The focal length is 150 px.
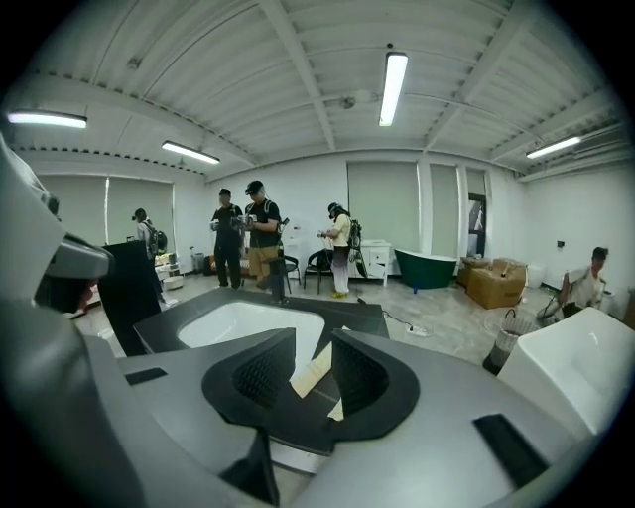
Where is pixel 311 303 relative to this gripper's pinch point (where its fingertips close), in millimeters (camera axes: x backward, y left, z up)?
(-481, 8, -137)

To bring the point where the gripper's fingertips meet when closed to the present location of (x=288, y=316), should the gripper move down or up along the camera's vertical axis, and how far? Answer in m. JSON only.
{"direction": "down", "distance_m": 0.167}

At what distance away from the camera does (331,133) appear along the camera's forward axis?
2.137 m

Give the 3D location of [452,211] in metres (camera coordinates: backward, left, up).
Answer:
(-2.513, -2.988, 0.951)

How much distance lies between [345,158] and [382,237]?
1870 mm

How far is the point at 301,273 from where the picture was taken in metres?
3.403

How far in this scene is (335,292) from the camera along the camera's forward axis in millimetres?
2308

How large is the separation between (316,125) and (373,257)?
2.506 m

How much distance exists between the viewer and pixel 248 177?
3.366 meters

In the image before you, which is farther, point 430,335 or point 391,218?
point 391,218

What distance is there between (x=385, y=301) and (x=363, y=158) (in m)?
2.821

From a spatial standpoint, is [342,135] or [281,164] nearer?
[342,135]

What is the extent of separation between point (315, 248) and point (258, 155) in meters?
2.548

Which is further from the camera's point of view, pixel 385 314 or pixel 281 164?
pixel 281 164

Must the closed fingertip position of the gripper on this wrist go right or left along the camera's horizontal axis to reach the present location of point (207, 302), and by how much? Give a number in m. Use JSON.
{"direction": "left", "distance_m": 0.469}

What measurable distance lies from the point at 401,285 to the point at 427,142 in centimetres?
283.1

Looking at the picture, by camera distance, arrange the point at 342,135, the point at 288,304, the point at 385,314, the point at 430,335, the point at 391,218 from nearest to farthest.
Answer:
the point at 288,304
the point at 430,335
the point at 385,314
the point at 342,135
the point at 391,218

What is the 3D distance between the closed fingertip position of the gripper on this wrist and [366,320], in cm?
41.5

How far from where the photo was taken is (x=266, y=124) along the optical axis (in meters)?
1.954

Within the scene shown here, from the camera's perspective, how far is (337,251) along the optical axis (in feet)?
6.925

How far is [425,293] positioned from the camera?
84.71 inches

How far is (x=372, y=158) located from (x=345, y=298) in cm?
284.5

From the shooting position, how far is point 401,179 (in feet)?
8.916

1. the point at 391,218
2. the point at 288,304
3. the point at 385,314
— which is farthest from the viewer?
the point at 391,218

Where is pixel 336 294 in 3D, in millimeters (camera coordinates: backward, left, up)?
(-2251, -337, -591)

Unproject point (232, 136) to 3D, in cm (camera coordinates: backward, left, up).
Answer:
(-210.4, 148.9, 216.6)

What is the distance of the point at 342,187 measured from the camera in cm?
297.6
